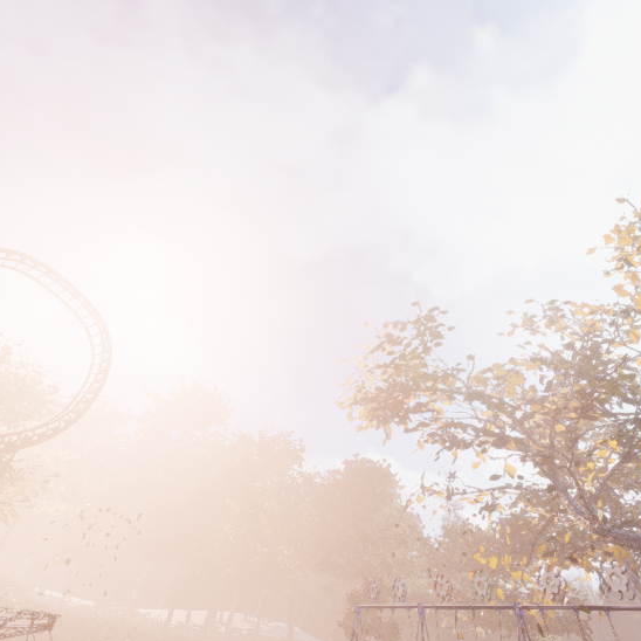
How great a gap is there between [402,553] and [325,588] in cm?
2928

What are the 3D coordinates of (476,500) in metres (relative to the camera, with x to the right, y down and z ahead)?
(12.84, 14.60, 30.74)

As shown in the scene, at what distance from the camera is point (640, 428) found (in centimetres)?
2266

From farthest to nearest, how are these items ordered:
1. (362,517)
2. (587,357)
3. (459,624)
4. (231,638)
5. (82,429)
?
(231,638) > (362,517) > (82,429) > (459,624) > (587,357)

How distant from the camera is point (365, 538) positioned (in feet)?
180

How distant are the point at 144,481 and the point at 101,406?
1487 centimetres

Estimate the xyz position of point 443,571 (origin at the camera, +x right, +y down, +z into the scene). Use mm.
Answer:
(20330, 40895, 62110)

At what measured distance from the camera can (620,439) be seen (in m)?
22.6

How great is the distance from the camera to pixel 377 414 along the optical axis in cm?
3490

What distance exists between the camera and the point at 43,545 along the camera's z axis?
76.3 metres

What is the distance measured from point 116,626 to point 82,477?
20.8 m

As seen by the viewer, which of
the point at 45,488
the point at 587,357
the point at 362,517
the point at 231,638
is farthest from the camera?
the point at 231,638

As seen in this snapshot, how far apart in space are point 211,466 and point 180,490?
9559 mm

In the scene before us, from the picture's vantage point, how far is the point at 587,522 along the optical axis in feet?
77.2

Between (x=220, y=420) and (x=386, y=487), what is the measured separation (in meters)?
36.9

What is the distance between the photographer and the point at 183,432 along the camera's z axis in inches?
3212

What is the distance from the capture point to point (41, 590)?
78.1 m

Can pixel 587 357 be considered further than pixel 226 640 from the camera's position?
No

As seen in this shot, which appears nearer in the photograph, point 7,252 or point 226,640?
point 7,252

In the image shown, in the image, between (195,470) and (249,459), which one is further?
(249,459)

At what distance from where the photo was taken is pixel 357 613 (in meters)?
23.6

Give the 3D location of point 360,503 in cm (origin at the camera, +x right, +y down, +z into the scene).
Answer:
(681, 3018, 6307)

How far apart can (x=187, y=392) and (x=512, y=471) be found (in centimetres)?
6622
